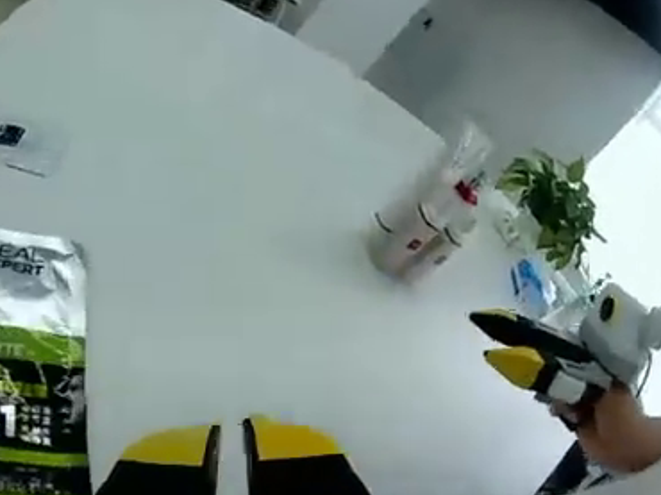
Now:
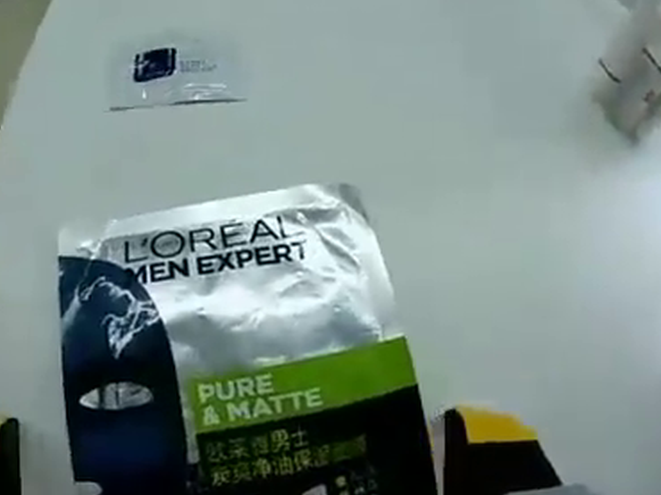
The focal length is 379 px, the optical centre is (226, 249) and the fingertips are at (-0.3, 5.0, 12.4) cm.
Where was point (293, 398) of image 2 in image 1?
[7, 347]
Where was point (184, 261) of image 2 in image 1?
out of view
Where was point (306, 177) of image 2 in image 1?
[61, 233]
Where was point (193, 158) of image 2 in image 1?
[3, 202]
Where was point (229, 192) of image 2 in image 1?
[14, 227]
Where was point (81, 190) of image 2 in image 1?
out of view
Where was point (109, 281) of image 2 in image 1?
out of view
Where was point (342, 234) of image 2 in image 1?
[65, 270]
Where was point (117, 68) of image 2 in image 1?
out of view
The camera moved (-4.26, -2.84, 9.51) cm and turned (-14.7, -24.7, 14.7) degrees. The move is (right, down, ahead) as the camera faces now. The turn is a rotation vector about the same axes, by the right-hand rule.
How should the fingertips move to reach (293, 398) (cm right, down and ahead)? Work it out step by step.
In image 1: (7, 347)
Lens distortion: too large to triangulate
Estimated depth ≈ 11.3 cm
Right of the camera ≈ 2.2 cm
Down from the camera ≈ 4.7 cm
Offset = (right, down, depth) - fingertips = (2.2, 4.7, 11.3) - (-0.3, 5.0, 12.4) = (2.5, -0.3, -1.1) cm
Would the fingertips close on that exact spot? maybe
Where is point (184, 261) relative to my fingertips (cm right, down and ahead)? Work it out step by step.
In image 1: out of view, so can't triangulate
Estimated depth ≈ 13.3 cm
Right of the camera = (x - centre x) · depth / focal length = (184 - 226) · 13.3 / 379 = -1.5 cm
Down from the camera = (y - centre y) · depth / focal length = (261 - 249) · 13.3 / 379 = 0.4 cm
Offset = (right, down, depth) - fingertips = (-1.5, 0.4, 13.3) - (-0.3, 5.0, 12.4) = (-1.2, -4.6, 0.9) cm
Would the fingertips close on that exact spot? no
